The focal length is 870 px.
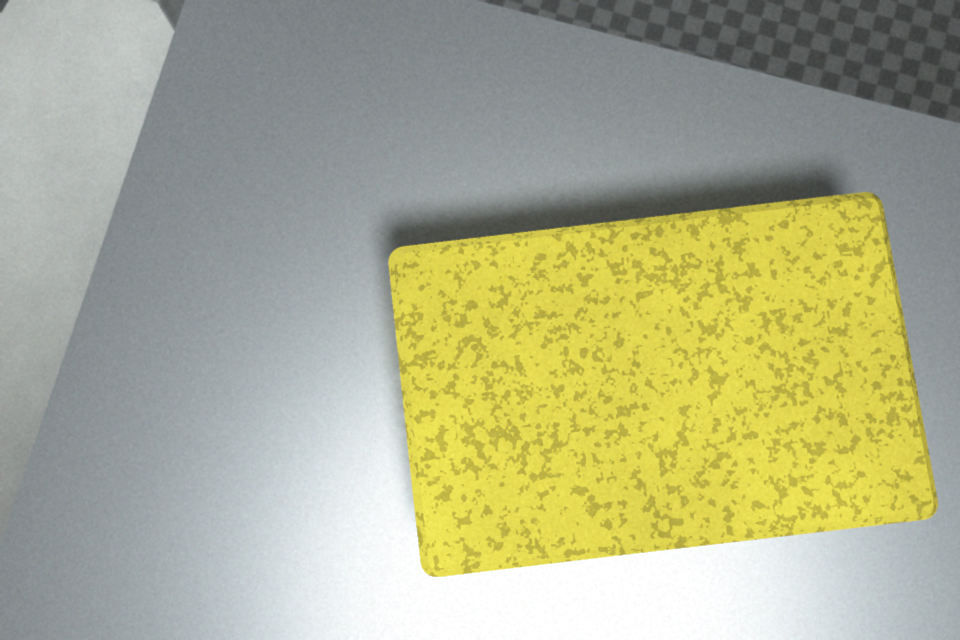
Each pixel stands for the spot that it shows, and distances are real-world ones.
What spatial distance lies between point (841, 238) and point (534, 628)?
0.378 ft

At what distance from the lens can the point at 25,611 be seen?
0.213 m

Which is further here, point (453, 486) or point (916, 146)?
point (916, 146)

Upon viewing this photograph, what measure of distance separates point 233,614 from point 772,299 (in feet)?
0.482

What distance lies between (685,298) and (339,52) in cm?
11.4

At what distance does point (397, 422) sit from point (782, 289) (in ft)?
0.318

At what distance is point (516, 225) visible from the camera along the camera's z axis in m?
0.225

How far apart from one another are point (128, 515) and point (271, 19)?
0.439ft

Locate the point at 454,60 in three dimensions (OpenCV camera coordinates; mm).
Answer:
(-7, -69, 231)

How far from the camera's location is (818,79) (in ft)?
4.815

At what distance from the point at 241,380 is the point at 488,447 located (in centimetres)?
7.3

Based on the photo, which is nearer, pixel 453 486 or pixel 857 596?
pixel 453 486

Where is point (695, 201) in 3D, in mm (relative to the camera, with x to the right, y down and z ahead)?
(56, -31, 225)

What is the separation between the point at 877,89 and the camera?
1464 mm

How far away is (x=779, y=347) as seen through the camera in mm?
185

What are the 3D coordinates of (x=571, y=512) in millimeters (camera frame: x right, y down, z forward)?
(19, 40, 181)

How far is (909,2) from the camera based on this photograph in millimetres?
1484

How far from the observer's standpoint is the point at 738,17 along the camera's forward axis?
1484 millimetres

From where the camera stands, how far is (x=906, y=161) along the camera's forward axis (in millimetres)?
226

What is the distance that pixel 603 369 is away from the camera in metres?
0.185
